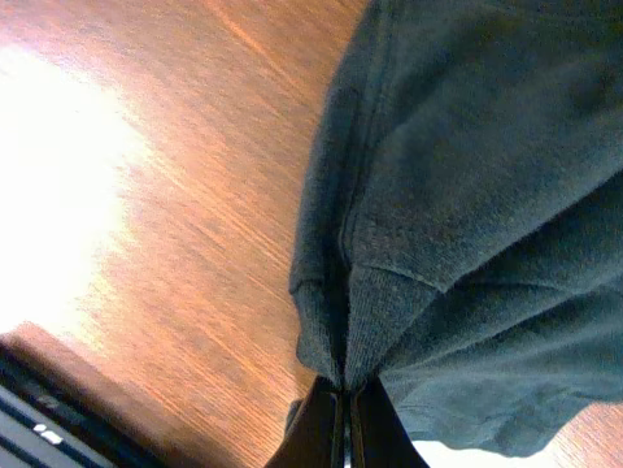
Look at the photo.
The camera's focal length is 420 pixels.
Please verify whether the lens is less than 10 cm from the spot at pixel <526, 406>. no
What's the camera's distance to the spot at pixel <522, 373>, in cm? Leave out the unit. 21.7
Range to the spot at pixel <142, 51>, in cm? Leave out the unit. 21.0
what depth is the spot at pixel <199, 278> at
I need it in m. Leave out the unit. 0.234
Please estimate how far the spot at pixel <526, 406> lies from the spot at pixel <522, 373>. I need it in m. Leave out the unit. 0.030
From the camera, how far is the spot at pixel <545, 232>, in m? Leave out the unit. 0.198
